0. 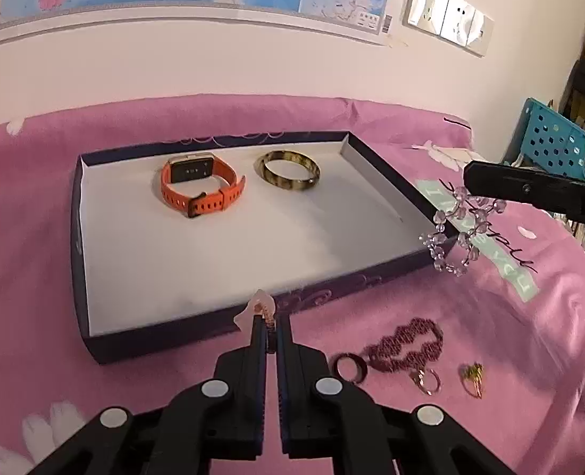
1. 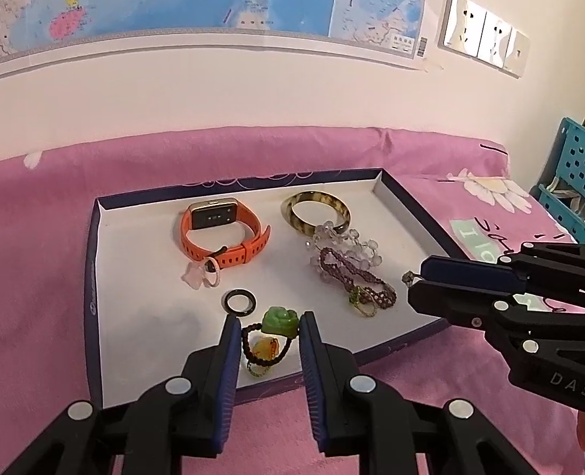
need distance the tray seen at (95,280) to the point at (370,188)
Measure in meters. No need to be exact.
0.29
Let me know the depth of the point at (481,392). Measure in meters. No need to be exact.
0.20
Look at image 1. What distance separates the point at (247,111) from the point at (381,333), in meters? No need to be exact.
0.27
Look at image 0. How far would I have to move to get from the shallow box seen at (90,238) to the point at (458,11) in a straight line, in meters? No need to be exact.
0.62
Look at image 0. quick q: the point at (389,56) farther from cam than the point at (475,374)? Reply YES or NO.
YES
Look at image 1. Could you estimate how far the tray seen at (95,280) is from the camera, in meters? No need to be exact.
0.19
